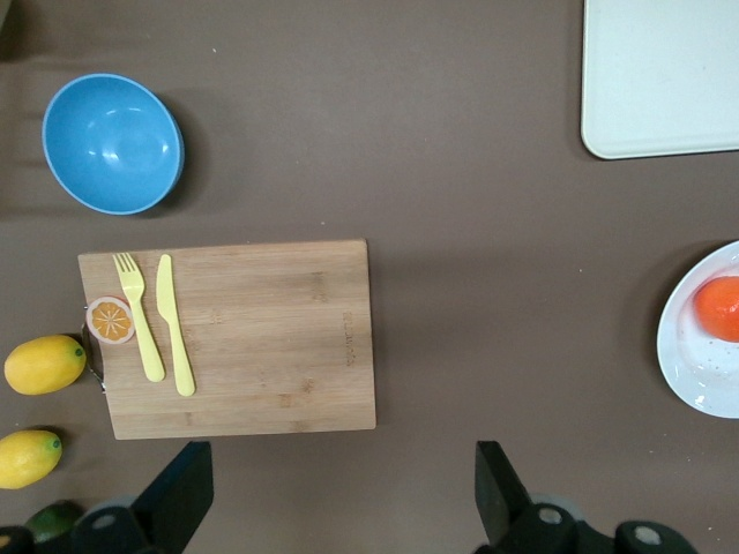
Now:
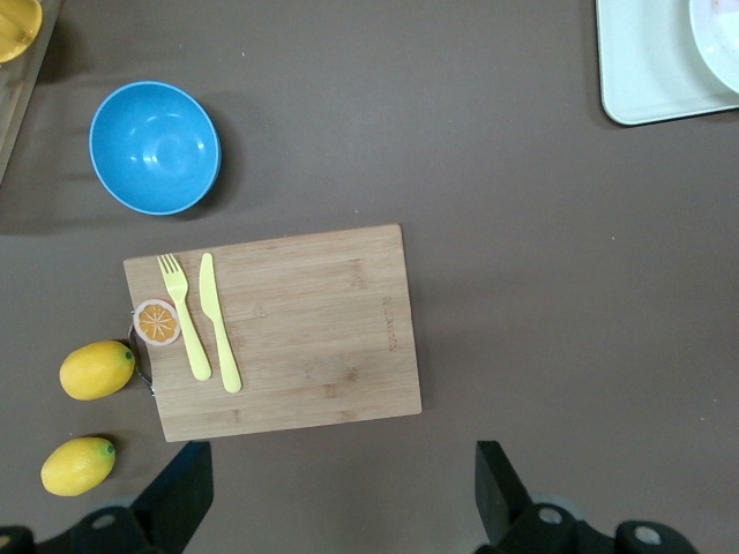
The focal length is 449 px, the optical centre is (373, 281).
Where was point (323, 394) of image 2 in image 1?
[278, 403]
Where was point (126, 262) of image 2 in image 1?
[81, 257]
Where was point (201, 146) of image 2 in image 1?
[164, 144]
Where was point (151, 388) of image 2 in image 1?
[103, 385]
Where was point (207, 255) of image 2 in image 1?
[165, 256]
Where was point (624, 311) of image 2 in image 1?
[584, 342]
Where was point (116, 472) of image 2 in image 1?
[61, 467]
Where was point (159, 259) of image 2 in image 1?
[115, 257]
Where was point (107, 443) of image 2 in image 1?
[54, 438]
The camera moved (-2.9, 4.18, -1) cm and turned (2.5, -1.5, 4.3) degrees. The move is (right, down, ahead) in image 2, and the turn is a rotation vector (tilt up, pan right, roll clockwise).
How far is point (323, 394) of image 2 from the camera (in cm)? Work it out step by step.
Same point in image 1: (278, 403)
Lens distortion: small
Corrected for the turn = (278, 403) rotated by (-2.5, 1.5, -4.3) degrees = (299, 430)
Disparity in y = 430 - 394 = 36 px
Pixels from centre = 430 - 281 = 149 px
Depth = (focal length × move down - pixels from centre × move ahead) / disparity = (449 × 4.18 - 149 × (-1)) / 36 = (1876.82 - (-149)) / 36 = 2025.82 / 36 = 56.3 cm
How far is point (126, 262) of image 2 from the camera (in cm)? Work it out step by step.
Same point in image 1: (81, 257)
Lens distortion: small
Corrected for the turn = (81, 257) rotated by (-2.5, 1.5, -4.3) degrees = (97, 298)
Disparity in y = 298 - 262 = 36 px
Pixels from centre = 298 - 281 = 17 px
Depth = (focal length × move down - pixels from centre × move ahead) / disparity = (449 × 4.18 - 17 × (-1)) / 36 = (1876.82 - (-17)) / 36 = 1893.82 / 36 = 52.6 cm
